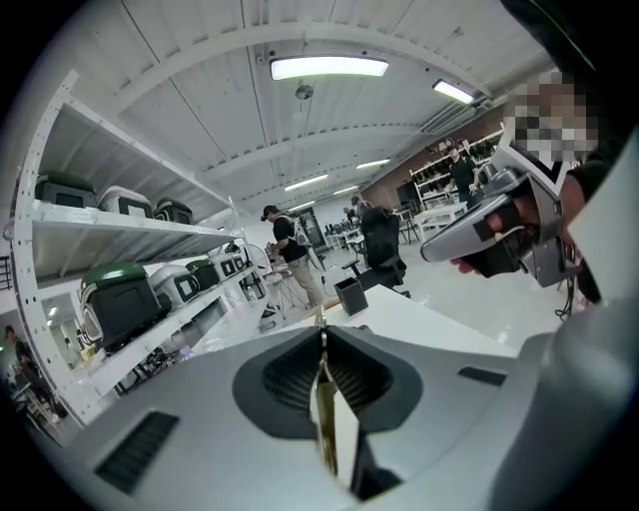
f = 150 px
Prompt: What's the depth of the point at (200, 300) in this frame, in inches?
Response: Around 23.6 in

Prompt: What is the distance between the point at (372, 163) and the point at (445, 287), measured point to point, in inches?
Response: Around 145.7 in

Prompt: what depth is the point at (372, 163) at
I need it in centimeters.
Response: Around 370.0 cm

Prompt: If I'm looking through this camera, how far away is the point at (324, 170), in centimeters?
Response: Around 394.6 cm

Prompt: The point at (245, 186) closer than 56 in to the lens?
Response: Nope

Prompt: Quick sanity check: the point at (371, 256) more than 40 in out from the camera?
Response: Yep

